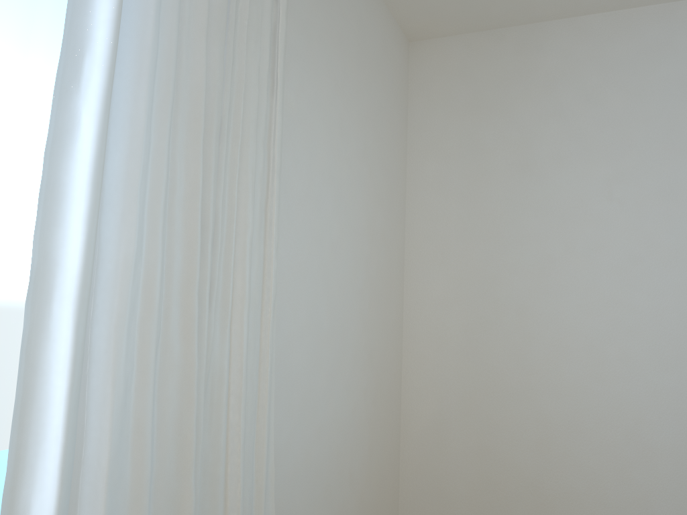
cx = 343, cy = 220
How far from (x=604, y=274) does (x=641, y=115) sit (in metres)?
0.73

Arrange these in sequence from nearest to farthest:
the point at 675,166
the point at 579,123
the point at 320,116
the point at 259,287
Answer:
the point at 259,287
the point at 320,116
the point at 675,166
the point at 579,123

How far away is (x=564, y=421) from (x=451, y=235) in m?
0.95

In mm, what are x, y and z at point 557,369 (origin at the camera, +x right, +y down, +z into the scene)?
(932, 651, 2581)

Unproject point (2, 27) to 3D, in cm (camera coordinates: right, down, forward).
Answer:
(-61, -34, 106)

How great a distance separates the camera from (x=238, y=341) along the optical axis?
1.39 m

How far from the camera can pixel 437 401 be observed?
276 centimetres

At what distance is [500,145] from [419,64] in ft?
2.06

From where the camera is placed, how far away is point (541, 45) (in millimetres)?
2867

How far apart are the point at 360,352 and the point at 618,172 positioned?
139 centimetres

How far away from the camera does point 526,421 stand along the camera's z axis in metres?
2.59

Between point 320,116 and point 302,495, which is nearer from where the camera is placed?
point 302,495

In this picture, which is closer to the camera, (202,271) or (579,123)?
(202,271)

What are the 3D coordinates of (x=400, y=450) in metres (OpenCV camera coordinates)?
(0.27, 1.08, 2.78)

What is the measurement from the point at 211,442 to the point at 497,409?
5.59 ft

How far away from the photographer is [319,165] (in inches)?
80.9

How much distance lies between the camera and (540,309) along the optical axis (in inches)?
104

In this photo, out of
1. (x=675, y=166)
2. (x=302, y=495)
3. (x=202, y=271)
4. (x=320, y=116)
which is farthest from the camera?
(x=675, y=166)

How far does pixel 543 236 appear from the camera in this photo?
8.88 ft

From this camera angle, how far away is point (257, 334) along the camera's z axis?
1523 mm

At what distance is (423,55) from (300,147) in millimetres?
1441

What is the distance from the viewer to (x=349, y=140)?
2.31 metres

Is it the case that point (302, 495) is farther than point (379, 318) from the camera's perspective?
No
